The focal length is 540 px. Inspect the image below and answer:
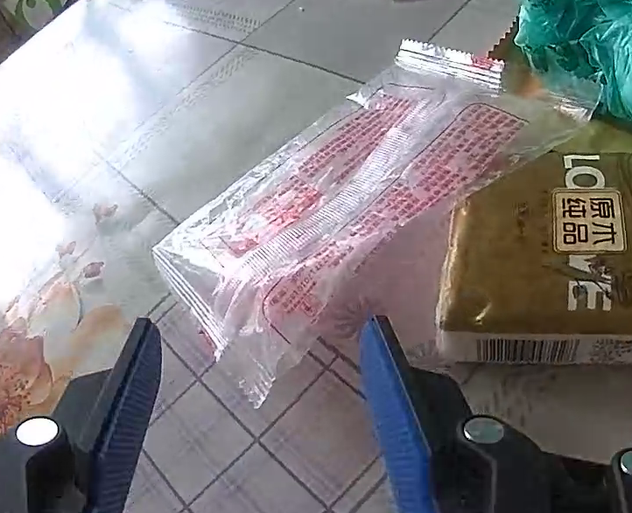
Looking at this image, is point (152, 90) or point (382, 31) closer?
point (382, 31)

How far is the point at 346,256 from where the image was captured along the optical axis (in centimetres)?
14.1

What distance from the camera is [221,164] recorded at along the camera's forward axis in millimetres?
221

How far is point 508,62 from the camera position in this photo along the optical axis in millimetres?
194

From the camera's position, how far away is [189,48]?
0.291 m

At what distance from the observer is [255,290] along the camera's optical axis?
0.149m

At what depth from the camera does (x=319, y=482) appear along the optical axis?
136 mm

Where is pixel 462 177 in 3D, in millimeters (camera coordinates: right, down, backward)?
(40, -21, -141)

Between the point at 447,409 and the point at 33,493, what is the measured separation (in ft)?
0.222

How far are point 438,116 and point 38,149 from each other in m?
0.234

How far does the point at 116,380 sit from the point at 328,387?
7.3cm

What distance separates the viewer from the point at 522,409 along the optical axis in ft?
0.428

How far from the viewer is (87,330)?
19.1 centimetres

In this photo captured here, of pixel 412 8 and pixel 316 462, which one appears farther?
pixel 412 8

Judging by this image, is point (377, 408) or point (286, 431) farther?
point (286, 431)

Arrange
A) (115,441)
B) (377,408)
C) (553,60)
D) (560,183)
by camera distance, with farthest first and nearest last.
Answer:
(553,60) > (560,183) > (377,408) > (115,441)

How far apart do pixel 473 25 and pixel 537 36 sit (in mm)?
78

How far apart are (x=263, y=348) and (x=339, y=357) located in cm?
2.4

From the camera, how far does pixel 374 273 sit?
0.553 ft

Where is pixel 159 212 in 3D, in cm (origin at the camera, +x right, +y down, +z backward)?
(-6.4, -1.8, -21.6)

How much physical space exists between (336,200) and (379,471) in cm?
7.8

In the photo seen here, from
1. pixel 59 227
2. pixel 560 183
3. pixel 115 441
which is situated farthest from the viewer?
pixel 59 227

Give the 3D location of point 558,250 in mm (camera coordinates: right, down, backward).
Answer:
(59, 0, -121)
